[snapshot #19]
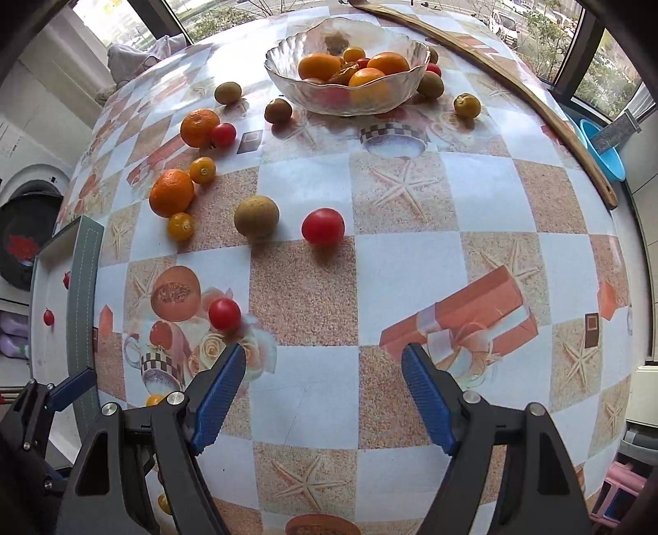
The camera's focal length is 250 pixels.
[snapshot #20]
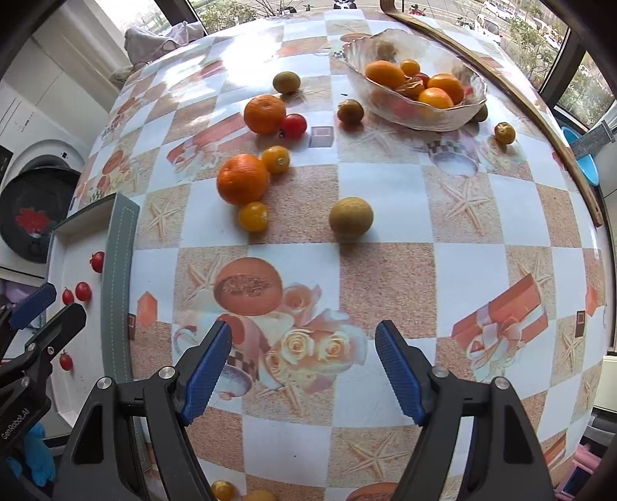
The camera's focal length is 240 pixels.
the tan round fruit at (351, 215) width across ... 28mm
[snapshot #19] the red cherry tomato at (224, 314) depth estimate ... 135mm
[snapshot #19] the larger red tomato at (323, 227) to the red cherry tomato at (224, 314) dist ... 73mm
